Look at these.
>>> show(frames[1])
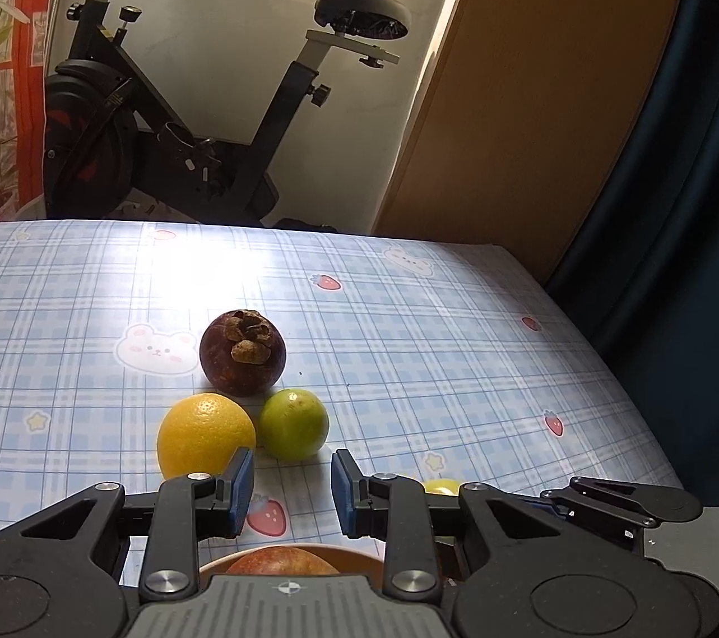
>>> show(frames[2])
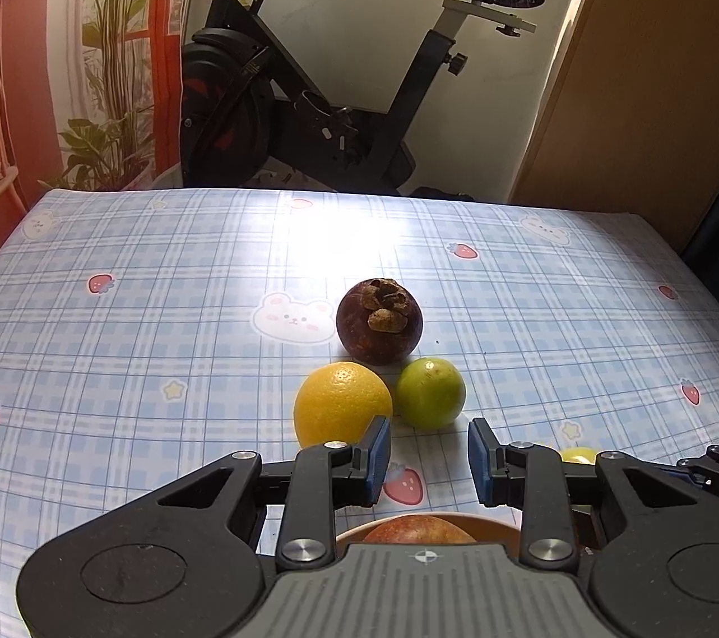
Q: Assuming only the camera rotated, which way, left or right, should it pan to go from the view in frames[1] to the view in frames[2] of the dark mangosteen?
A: left
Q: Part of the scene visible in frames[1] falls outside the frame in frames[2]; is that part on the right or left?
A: right
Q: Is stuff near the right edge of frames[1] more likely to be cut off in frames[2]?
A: yes
